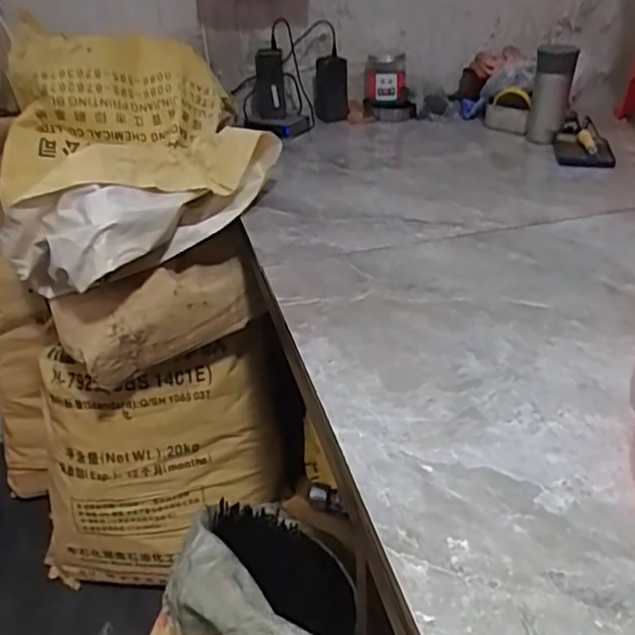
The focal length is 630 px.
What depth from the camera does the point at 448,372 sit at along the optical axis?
64.6 cm

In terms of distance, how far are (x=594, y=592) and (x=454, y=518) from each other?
4.20 inches

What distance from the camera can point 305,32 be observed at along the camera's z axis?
4.403ft

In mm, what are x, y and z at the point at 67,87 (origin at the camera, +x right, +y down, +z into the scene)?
(-528, -486, 1339)

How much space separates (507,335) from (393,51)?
93.7 cm

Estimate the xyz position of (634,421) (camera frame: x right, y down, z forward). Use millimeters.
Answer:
(285, 94, 569)

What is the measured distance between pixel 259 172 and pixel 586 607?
0.84m

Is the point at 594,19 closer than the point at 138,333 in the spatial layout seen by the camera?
No

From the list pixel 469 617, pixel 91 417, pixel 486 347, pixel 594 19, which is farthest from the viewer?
pixel 594 19

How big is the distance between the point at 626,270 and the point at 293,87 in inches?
34.60

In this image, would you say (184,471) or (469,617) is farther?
(184,471)

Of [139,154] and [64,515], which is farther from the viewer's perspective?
[64,515]

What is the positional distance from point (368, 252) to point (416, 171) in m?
0.44

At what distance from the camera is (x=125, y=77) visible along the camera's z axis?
129.7cm

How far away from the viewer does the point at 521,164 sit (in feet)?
4.23

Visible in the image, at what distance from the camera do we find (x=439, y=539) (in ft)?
1.55

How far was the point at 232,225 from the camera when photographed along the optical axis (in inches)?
40.95

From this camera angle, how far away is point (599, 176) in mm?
1092

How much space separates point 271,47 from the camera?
129.7 cm

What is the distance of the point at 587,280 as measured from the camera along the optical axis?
0.81 meters

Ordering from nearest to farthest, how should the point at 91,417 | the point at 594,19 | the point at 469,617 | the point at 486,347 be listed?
the point at 469,617
the point at 486,347
the point at 91,417
the point at 594,19

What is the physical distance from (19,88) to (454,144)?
1.05m

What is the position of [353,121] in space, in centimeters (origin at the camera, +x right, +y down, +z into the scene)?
(8.3, -45.0, 145.8)
